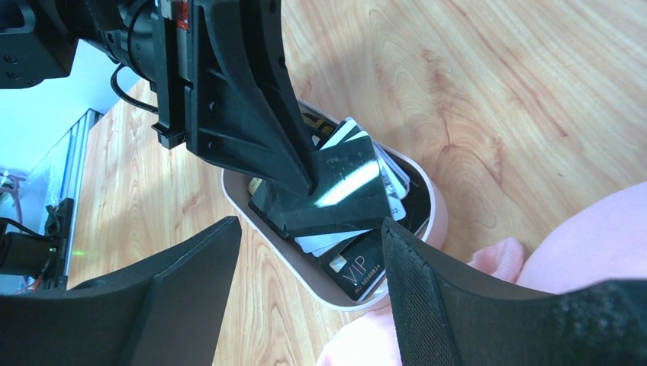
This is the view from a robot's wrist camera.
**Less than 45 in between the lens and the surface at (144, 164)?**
Yes

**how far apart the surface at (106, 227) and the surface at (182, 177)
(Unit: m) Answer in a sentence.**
The straight-line distance between the surface at (106, 227) and the surface at (182, 177) is 0.174 m.

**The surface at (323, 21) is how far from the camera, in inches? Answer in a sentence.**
The depth of the surface at (323, 21) is 13.7 in.

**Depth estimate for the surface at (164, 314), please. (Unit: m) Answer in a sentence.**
The camera sees the surface at (164, 314) at a depth of 0.079 m.

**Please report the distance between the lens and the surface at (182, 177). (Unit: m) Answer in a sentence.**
The surface at (182, 177) lies at roughly 0.402 m from the camera.

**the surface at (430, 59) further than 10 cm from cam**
Yes

